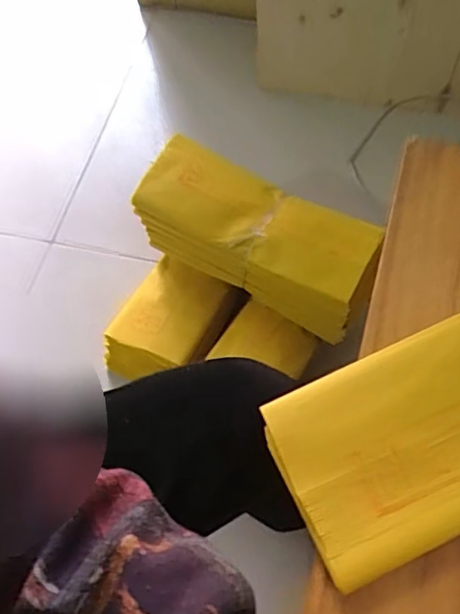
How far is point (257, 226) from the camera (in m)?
0.704
